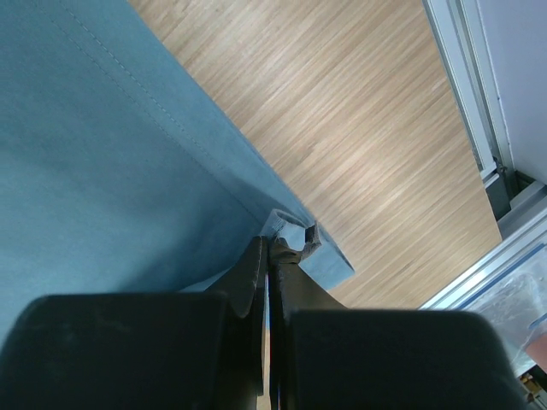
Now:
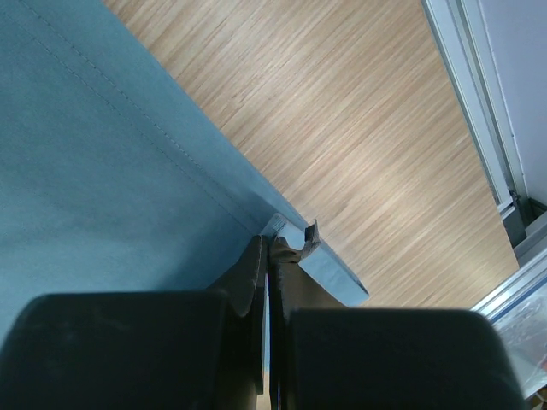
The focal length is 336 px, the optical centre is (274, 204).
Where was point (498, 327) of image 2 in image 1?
[480, 304]
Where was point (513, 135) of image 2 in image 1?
[499, 98]
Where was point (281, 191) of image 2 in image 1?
[239, 128]
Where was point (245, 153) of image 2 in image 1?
[195, 78]
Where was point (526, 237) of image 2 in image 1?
[510, 210]
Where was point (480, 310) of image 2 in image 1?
[461, 285]
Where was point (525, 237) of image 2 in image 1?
[509, 210]
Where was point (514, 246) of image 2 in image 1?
[498, 219]
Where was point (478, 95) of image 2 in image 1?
[461, 50]
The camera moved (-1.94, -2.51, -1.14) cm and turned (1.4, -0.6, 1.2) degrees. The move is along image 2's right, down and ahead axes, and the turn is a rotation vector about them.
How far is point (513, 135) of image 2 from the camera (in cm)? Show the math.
Match in image 1: (499, 98)
Lens distortion: small
Corrected for the turn = (499, 98) rotated by (-1.4, 0.6, -1.2) degrees = (500, 102)
Parallax in y = 102 − 135 = -33 px
Pixels from centre = 102 − 204 = -102 px
Depth = (focal length × move down − pixels from centre × move ahead) / parallax = (336 × (-2.51) − (-102) × (-1.14)) / (-33) = (-843.36 − 116.28) / (-33) = -959.64 / (-33) = 29.1 cm
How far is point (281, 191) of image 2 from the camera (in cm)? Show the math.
Match in image 1: (239, 128)
Lens distortion: small
Corrected for the turn = (239, 128) rotated by (-1.4, 0.6, -1.2) degrees = (241, 137)
Parallax in y = 137 − 191 = -54 px
Pixels from centre = 137 − 204 = -67 px
Depth = (focal length × move down − pixels from centre × move ahead) / parallax = (336 × (-2.51) − (-67) × (-1.14)) / (-54) = (-843.36 − 76.38) / (-54) = -919.74 / (-54) = 17.0 cm
